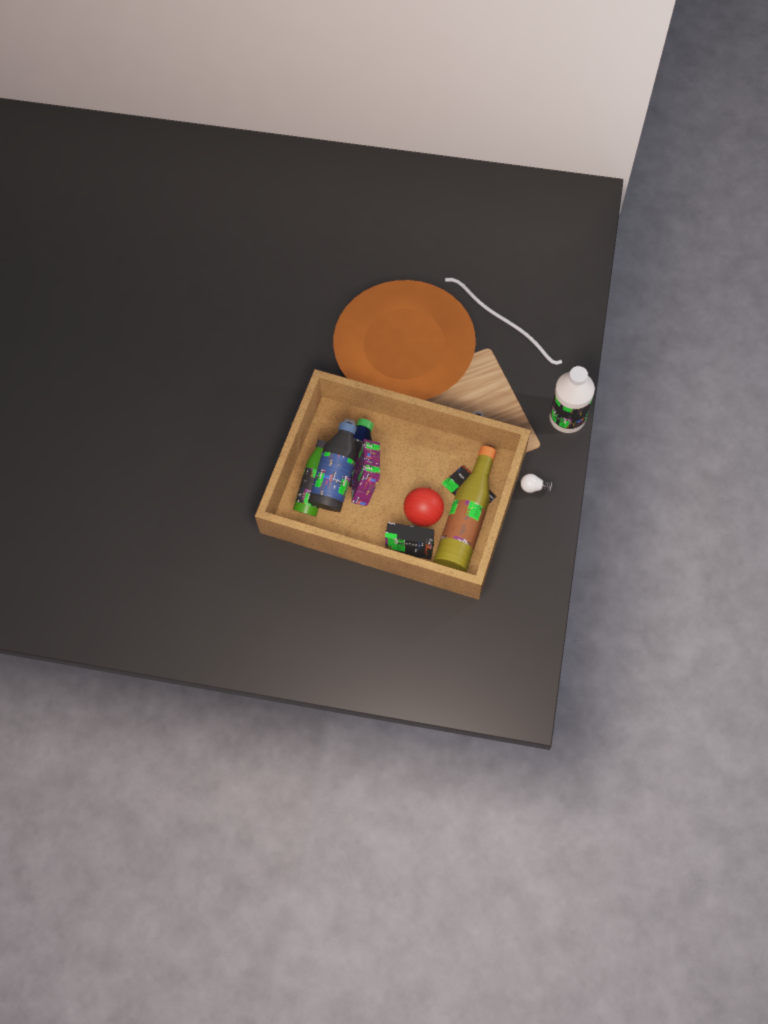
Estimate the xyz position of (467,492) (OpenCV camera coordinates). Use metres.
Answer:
(0.143, -0.033, 2.000)

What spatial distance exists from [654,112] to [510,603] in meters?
1.973

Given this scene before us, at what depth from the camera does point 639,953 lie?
97.39 inches

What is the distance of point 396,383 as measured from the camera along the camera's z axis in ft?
7.050

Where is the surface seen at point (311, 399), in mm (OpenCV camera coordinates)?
(-129, -200, 2072)

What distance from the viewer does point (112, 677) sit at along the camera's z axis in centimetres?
273.7

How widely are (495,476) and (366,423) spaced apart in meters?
0.248

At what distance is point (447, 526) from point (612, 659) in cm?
91.0

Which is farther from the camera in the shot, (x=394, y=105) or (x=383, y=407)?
(x=394, y=105)

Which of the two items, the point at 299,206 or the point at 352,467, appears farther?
the point at 299,206

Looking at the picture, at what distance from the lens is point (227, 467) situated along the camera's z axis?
2.099m

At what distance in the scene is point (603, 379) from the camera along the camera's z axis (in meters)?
3.017

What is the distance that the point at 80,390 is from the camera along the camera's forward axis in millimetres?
2168

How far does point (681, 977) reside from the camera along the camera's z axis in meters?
2.453

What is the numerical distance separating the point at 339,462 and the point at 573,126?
82.2 cm

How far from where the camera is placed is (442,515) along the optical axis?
2.049 m

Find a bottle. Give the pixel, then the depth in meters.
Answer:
(466,515), 1.982 meters

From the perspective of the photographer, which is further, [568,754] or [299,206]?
[568,754]
